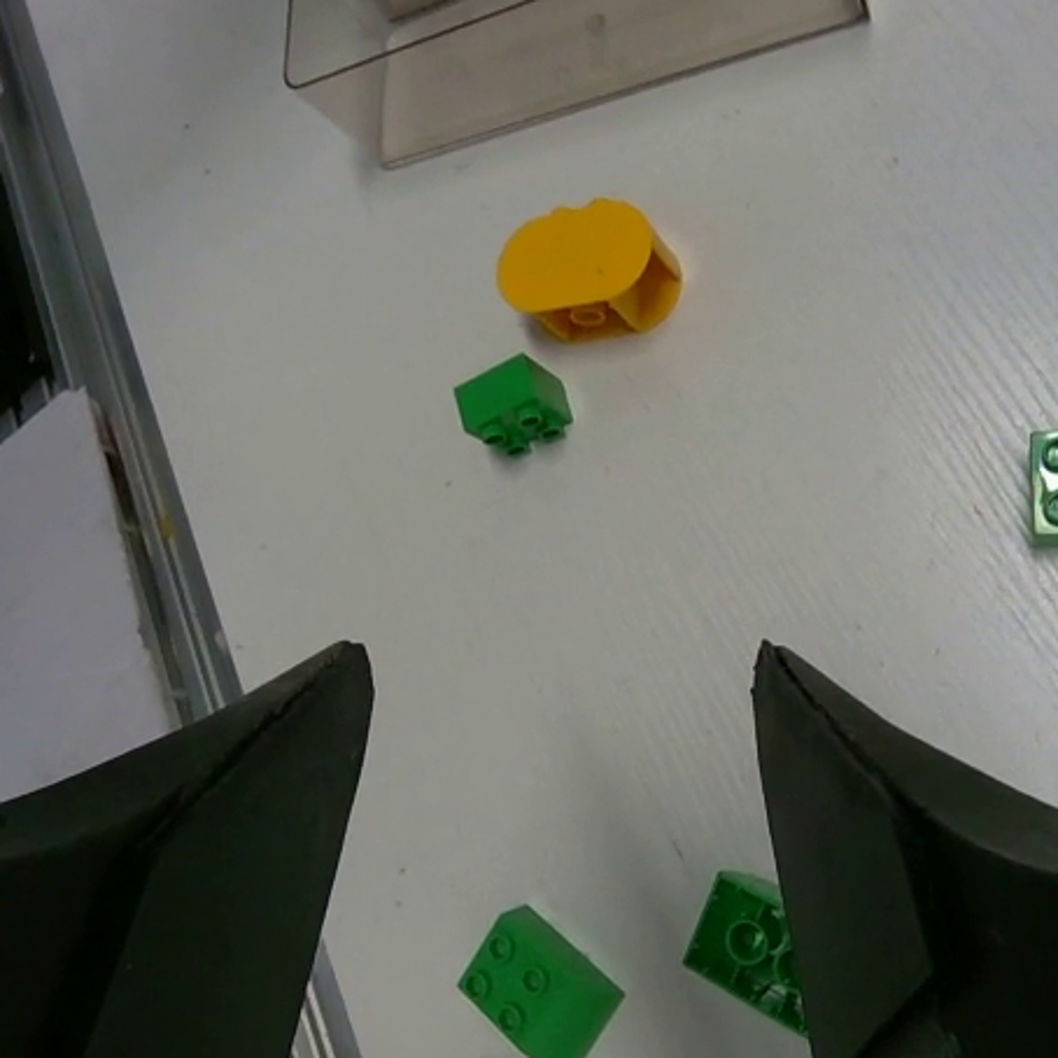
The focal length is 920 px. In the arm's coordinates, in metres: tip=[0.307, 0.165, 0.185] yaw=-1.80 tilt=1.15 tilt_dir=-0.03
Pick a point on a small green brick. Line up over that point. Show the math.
Small green brick: pixel (530, 982)
Where the gripper would land: (790, 719)
Gap right in the image ≈ -0.087 m
Gap up in the image ≈ -0.087 m
Image right, in the arm's axes = (cos(yaw), sin(yaw)) = (cos(-1.80), sin(-1.80)) = (-0.227, -0.974)
Image up, in the arm's axes = (-sin(yaw), cos(yaw)) = (0.974, -0.227)
Move = gap right × image right + gap up × image up = -0.087 × (-0.227, -0.974) + (-0.087) × (0.974, -0.227) = (-0.065, 0.104) m
New position = tip + move = (0.307, 0.165) + (-0.065, 0.104) = (0.242, 0.269) m
Distance to move = √((-0.065)² + 0.104²) = 0.123 m
Lined up to begin with (within 0.02 m)? 0.123 ≥ 0.02, so no
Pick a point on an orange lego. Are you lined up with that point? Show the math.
Orange lego: pixel (590, 271)
Where the gripper would land: (790, 719)
Gap right in the image ≈ -0.058 m
Gap up in the image ≈ 0.158 m
Image right, in the arm's axes = (cos(yaw), sin(yaw)) = (cos(-1.80), sin(-1.80)) = (-0.227, -0.974)
Image up, in the arm's axes = (-sin(yaw), cos(yaw)) = (0.974, -0.227)
Move = gap right × image right + gap up × image up = -0.058 × (-0.227, -0.974) + 0.158 × (0.974, -0.227) = (0.167, 0.021) m
New position = tip + move = (0.307, 0.165) + (0.167, 0.021) = (0.474, 0.186) m
Distance to move = √(0.167² + 0.021²) = 0.168 m
Lined up (within 0.02 m)? 0.168 ≥ 0.02, so no
